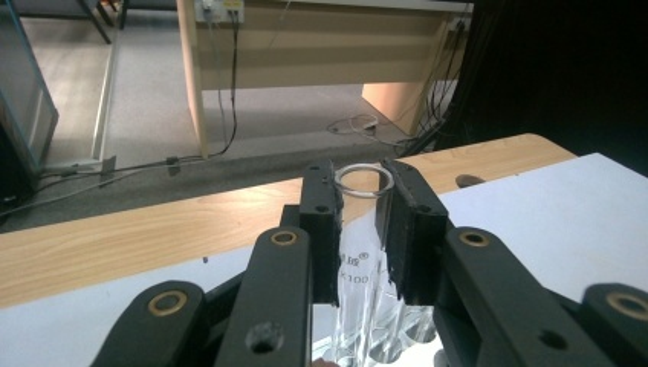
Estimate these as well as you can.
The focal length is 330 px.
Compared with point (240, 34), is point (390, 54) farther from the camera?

yes

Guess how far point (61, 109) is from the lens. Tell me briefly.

Maybe 1.8 m.

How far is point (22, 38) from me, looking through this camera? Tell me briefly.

Roughly 1.3 m.

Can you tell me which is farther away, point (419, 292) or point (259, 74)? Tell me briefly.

Point (259, 74) is more distant.

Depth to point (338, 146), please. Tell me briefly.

Looks like 1.8 m.

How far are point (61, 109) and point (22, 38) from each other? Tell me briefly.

About 0.5 m apart.

